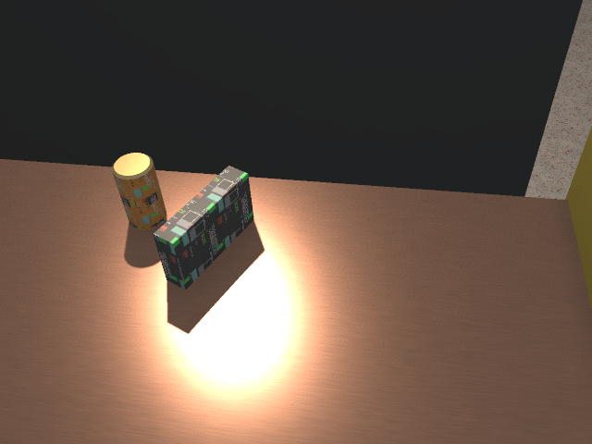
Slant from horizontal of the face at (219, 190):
0 deg
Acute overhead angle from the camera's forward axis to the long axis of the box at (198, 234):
36 deg
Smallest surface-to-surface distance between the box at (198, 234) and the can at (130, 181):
9.1 cm
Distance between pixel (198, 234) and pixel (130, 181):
14.8 cm
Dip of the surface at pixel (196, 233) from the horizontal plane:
90 deg
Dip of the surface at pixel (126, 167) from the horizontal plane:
0 deg
